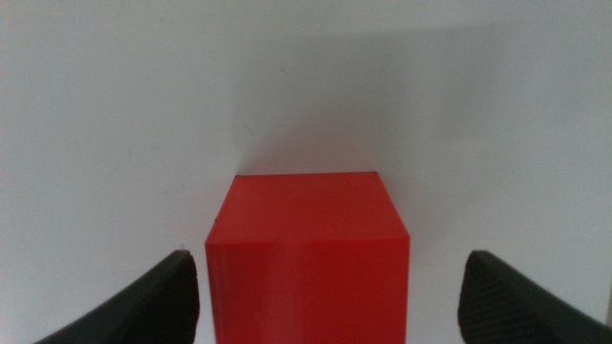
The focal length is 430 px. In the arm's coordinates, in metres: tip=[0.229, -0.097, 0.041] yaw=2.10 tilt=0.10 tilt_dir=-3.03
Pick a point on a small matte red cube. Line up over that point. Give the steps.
Small matte red cube: at (309, 240)
Going straight down, the gripper lands at: (326, 290)
Gap right in the image: about -0.005 m
Gap up in the image: about 0.019 m
Image right, in the arm's axes = (cos(yaw), sin(yaw)) = (cos(2.10), sin(2.10)) = (-0.505, 0.863)
Image up, in the arm's axes = (-sin(yaw), cos(yaw)) = (-0.863, -0.505)
Move = gap right * image right + gap up * image up = -0.005 * (-0.505, 0.863) + 0.019 * (-0.863, -0.505) = (-0.014, -0.014) m
Goal = tip + move = (0.229, -0.097) + (-0.014, -0.014) = (0.215, -0.111) m
Distance to move = sqrt((-0.014)^2 + (-0.014)^2) = 0.01980 m
Lined up before moving (within 0.02 m)? 0.01980 < 0.02, so yes
